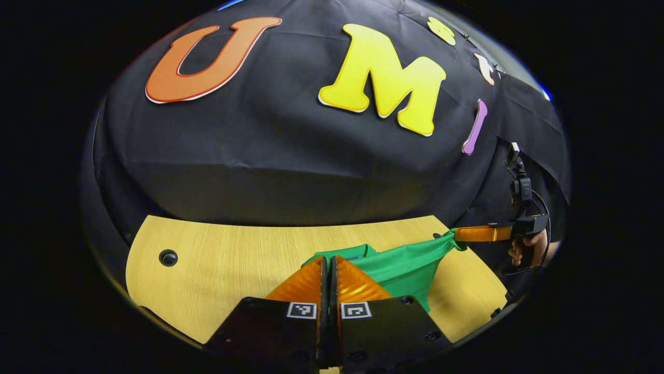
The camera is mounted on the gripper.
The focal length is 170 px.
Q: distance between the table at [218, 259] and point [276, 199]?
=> 202 millimetres.
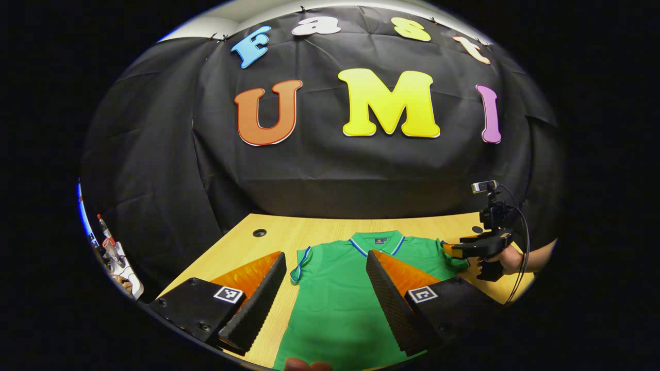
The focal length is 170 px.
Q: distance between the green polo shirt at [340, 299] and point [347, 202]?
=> 381 millimetres.
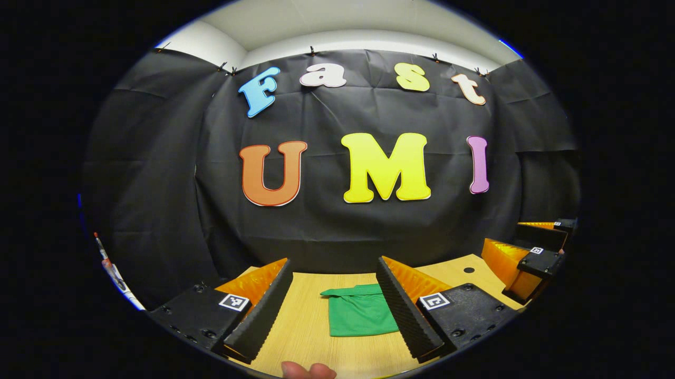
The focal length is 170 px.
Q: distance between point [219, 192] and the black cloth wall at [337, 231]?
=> 503 millimetres.
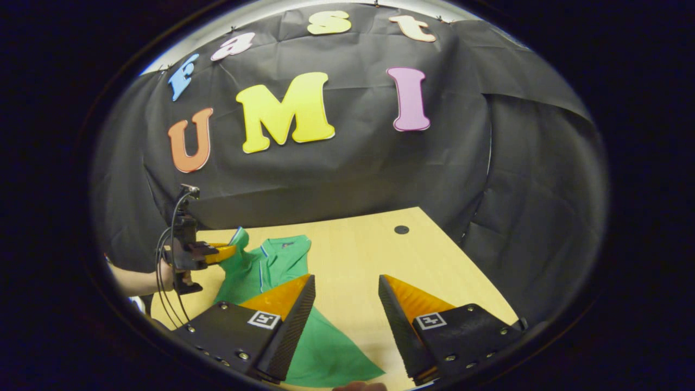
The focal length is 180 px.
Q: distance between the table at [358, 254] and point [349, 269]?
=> 66 millimetres.
